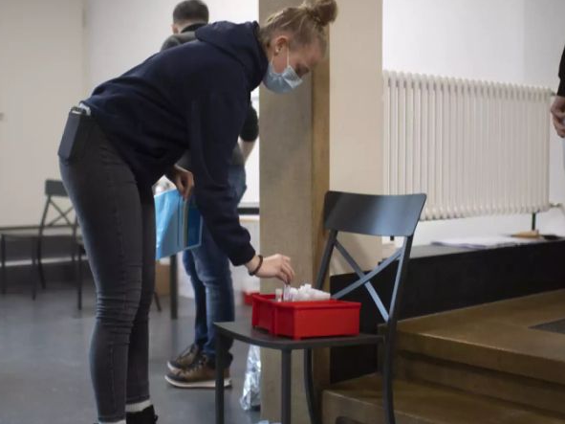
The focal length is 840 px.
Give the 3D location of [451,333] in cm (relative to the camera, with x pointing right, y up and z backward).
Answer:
(52, -38, -259)

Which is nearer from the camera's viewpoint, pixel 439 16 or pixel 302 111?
pixel 302 111

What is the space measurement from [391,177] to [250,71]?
3.81 feet

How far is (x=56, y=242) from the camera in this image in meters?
6.23

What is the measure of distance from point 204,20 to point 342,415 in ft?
5.49

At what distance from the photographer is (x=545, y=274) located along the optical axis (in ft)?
11.3

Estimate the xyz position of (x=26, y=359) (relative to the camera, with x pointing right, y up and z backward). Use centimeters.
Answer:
(-108, -62, -355)

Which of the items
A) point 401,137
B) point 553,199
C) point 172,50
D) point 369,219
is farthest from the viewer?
point 553,199

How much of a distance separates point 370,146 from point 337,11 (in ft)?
1.79

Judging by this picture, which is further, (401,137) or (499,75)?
(499,75)

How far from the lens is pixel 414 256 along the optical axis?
289 cm

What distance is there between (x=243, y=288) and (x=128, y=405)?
9.15 feet

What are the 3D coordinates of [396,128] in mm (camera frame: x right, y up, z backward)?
(408, 298, -3010)

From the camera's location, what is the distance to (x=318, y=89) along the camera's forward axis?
248 centimetres

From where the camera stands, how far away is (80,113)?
194 centimetres

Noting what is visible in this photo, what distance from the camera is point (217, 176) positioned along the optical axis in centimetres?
190

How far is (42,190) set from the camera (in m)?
6.73

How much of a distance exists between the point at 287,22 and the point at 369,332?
1.09m

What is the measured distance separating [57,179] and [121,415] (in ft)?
15.0

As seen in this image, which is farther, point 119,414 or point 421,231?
point 421,231

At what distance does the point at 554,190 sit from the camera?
151 inches

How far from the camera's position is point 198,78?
6.25 ft

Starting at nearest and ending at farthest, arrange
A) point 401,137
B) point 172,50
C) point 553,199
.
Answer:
point 172,50, point 401,137, point 553,199
